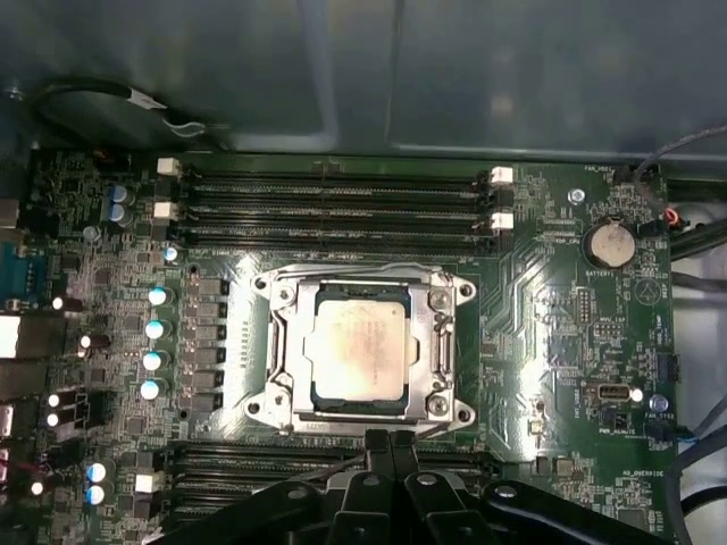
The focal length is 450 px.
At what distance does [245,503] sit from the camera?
3.90 inches

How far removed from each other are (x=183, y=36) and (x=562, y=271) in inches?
7.02

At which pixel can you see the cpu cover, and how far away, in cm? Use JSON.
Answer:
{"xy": [437, 341], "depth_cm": 19.8}

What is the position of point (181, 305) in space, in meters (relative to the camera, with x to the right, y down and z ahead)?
(-0.082, 0.013, 0.206)

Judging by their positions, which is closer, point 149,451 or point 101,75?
point 101,75

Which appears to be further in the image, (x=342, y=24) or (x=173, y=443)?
(x=173, y=443)

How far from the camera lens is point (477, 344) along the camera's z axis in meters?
0.204

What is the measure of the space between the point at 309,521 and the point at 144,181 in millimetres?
176

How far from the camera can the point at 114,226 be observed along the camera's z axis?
0.693ft

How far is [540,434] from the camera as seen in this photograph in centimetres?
19.9

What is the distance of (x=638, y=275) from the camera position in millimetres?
207

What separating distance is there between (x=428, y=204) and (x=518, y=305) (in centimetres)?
6.2

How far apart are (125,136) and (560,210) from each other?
204 millimetres

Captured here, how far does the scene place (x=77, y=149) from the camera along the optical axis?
0.710 feet

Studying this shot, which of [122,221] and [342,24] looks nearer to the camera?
[342,24]

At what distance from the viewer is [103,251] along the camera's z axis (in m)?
0.210

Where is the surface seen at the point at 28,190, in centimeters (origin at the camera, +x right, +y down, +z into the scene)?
(-15.3, -4.0, 20.6)

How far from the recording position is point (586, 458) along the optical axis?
198 millimetres
